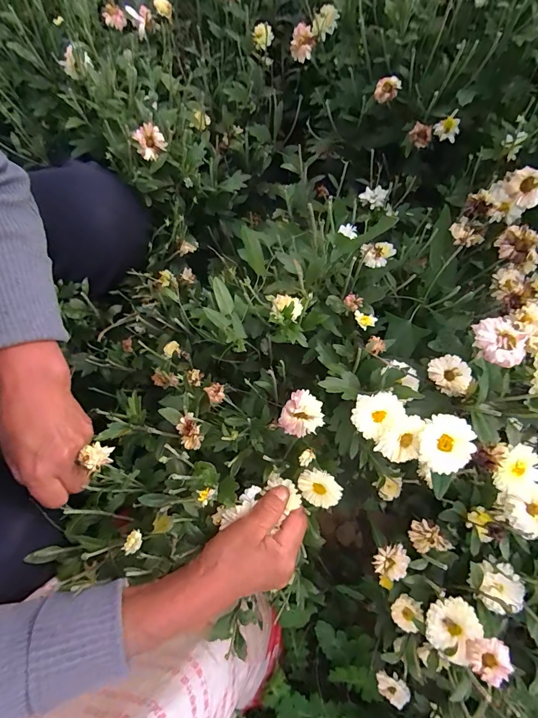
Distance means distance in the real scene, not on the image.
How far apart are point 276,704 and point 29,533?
480mm

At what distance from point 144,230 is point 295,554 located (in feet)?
1.233

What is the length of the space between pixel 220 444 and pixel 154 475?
8.1 cm

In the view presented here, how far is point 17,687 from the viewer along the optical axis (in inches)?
9.22

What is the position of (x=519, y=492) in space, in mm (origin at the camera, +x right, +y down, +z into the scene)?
(205, 109, 301)

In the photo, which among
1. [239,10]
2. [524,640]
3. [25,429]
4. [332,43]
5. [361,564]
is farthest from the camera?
[361,564]

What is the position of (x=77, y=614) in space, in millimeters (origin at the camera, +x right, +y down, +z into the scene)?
(-137, 182, 262)

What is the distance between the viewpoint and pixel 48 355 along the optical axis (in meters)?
0.327

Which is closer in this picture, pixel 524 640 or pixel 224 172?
pixel 524 640

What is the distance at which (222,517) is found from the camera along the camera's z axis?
0.332 metres

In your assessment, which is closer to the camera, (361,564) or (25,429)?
(25,429)

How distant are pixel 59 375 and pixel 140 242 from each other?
0.622 ft

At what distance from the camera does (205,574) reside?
284 mm

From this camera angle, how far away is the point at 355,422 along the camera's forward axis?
30.9 cm

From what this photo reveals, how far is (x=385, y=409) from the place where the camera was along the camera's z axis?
30.7 centimetres

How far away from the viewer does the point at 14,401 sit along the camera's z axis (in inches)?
12.12

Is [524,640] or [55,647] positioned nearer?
[55,647]

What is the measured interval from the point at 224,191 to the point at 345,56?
8.56 inches

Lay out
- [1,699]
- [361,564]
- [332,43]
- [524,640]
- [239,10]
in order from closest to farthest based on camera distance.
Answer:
[1,699] < [524,640] < [332,43] < [239,10] < [361,564]

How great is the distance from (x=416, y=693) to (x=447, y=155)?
63.1 centimetres

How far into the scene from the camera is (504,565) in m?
0.337

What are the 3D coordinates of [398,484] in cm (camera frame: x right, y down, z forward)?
(13.8, 13.4, 39.3)

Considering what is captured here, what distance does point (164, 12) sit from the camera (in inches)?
18.37
